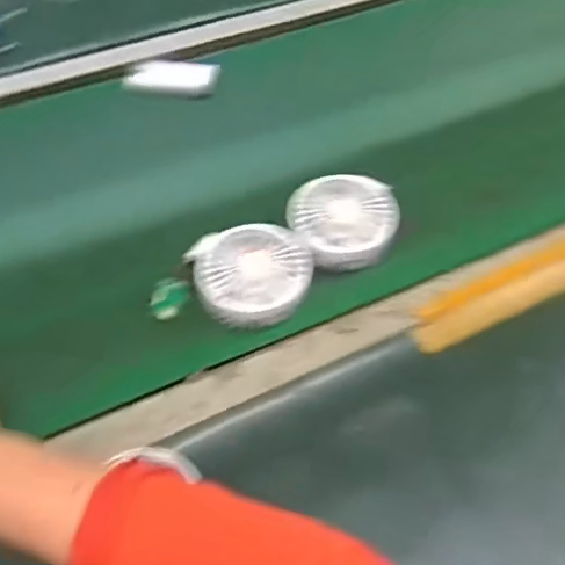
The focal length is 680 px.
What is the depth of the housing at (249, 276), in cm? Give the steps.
Edges: (185, 263), (314, 263)
Physical span ≈ 11.1 cm
Apparent span = 314 - 185 = 129 px
Distance = focal length * physical span / apparent span = 680 * 11.1 / 129 = 58.5 cm
